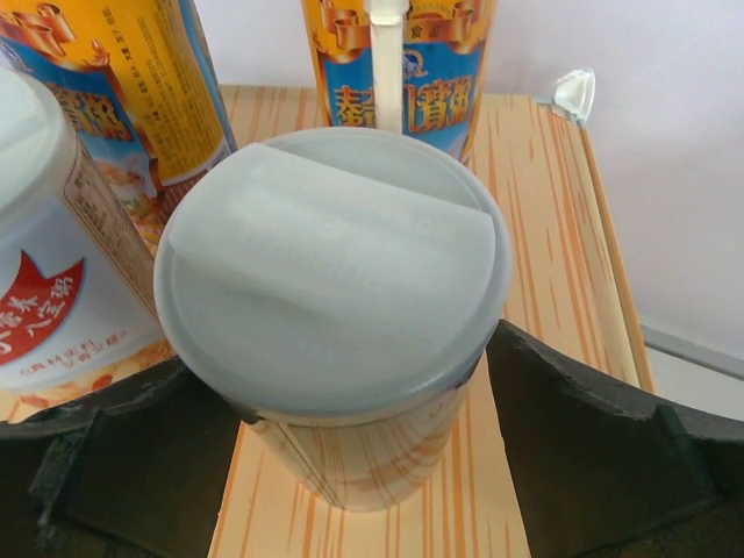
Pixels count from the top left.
<question>Depth estimate for the pale lid seen at <331, 284>, please.</question>
<answer>Along the camera's viewing axis, the pale lid seen at <331, 284> is 3.5 inches out.</answer>
<question>For the pale lid seen at <331, 284>, what's the left/right correction for the gripper?</question>
<answer>Relative to the jaws, the side-to-side position of the pale lid seen at <331, 284> is 0.3 inches left.</answer>
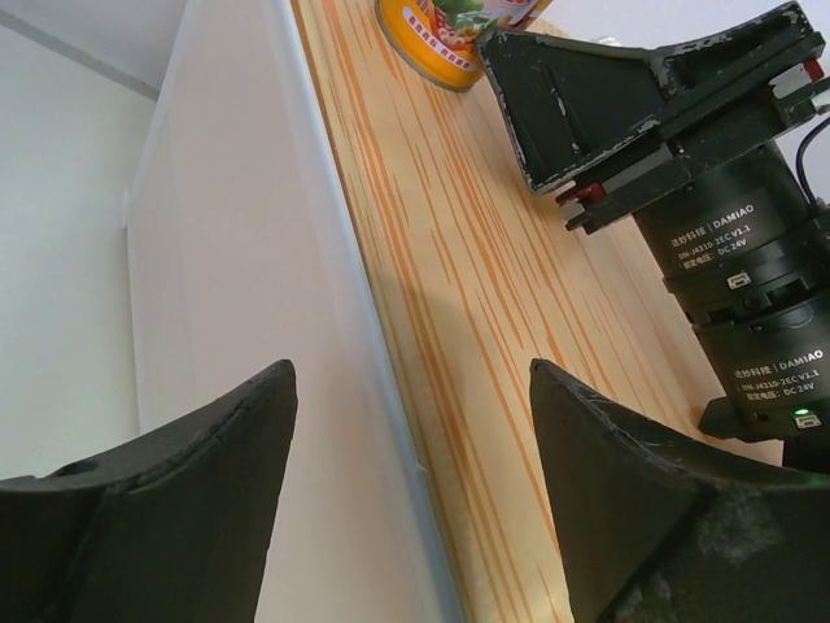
<question>Depth estimate for the can, please.</question>
<answer>Along the camera's viewing axis, the can is 8.8 inches out.</answer>
<question>For the can, what's the left/right correction for the gripper?</question>
<answer>Relative to the jaws, the side-to-side position of the can is 0.4 inches right.</answer>
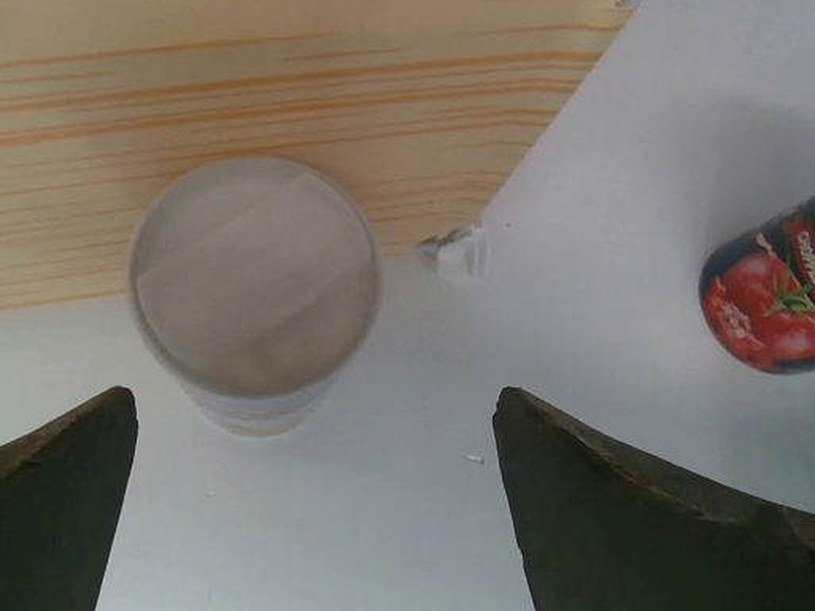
<question>Depth estimate for the pink-labelled can, please.</question>
<answer>Along the camera's viewing axis, the pink-labelled can is 6.3 inches out.</answer>
<question>For the pink-labelled can, what's the left/right correction for the gripper?</question>
<answer>Relative to the jaws, the side-to-side position of the pink-labelled can is 0.6 inches left.</answer>
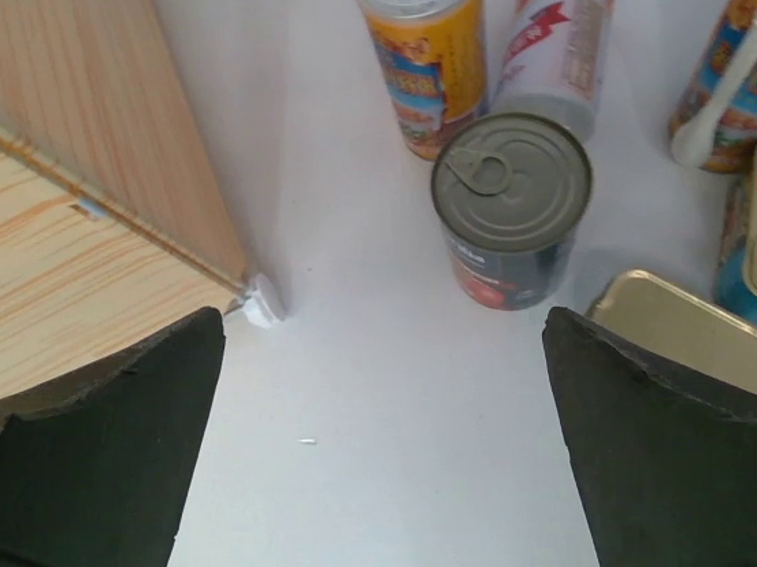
<question>Depth estimate for the pink-labelled can, please.</question>
<answer>Along the camera's viewing axis, the pink-labelled can is 12.5 inches out.</answer>
<question>For the pink-labelled can, what's the left/right correction for the gripper?</question>
<answer>Relative to the jaws, the side-to-side position of the pink-labelled can is 4.1 inches right.</answer>
